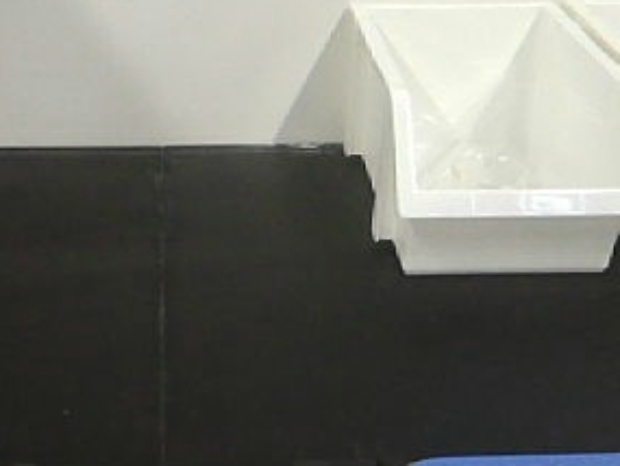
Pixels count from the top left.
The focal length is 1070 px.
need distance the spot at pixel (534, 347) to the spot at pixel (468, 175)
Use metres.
0.218 m.
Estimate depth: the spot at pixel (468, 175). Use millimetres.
805 mm.
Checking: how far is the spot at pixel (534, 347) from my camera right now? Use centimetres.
61.4 cm.
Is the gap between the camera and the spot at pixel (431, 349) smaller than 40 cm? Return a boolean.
False
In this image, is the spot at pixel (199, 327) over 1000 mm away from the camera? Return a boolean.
False
